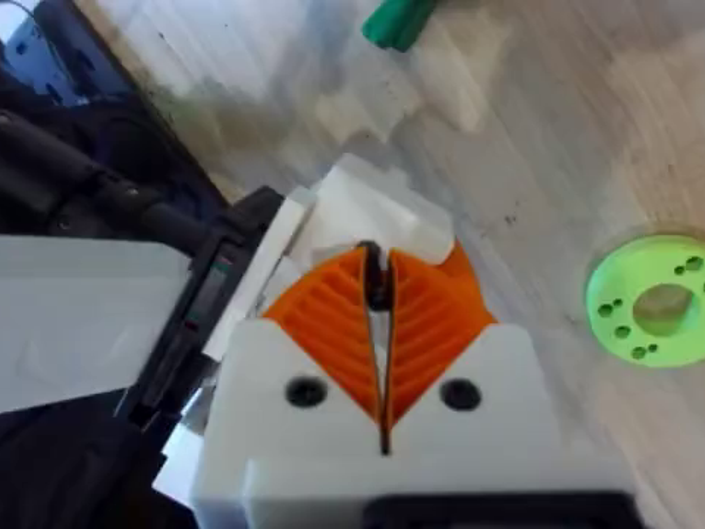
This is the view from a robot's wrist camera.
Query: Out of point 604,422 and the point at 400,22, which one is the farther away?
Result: point 604,422
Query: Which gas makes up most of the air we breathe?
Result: Nitrogen
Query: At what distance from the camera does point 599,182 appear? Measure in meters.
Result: 0.324
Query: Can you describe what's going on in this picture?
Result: A white gripper with orange ribbed fingers reaches over a pale, wood-look surface, with a white object just beyond its tips. A lime-green ring with small holes lies to the right, and part of a darker green object shows at the top. Black equipment and white parts fill the left side.
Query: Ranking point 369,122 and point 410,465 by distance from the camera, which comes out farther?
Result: point 369,122
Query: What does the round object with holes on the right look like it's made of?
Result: Plastic
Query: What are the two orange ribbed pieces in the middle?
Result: They are the fingers of a gripper.
